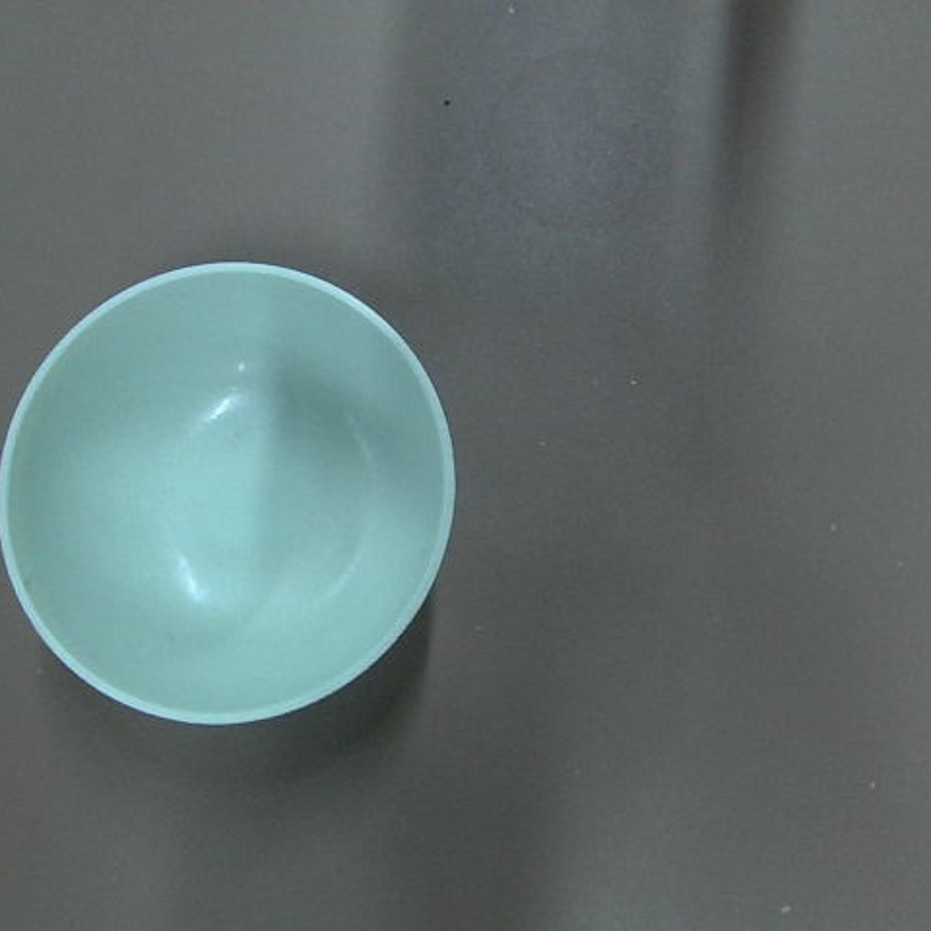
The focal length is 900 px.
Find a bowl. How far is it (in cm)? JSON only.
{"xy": [227, 466], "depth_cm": 31.2}
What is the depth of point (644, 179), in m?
0.322
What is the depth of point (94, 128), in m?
0.338
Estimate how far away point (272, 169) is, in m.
0.332
